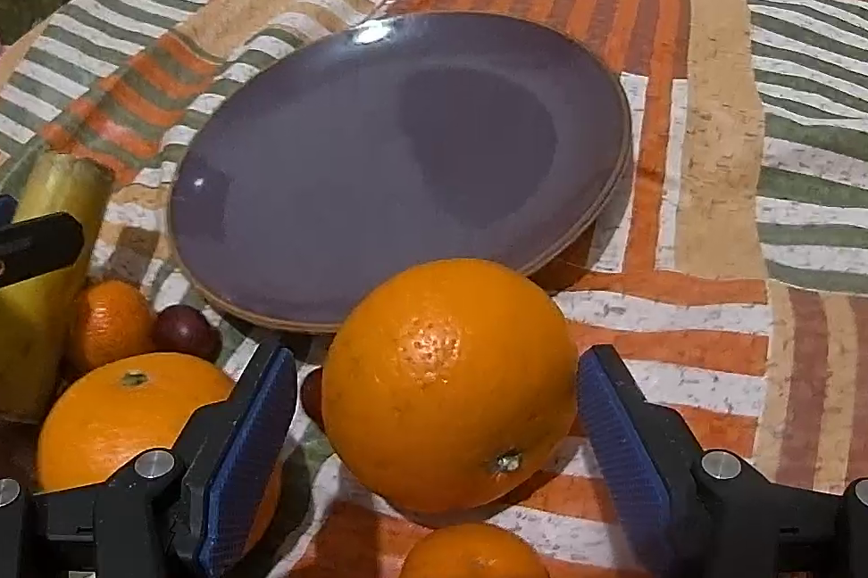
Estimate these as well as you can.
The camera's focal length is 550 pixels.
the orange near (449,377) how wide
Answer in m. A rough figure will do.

0.06 metres

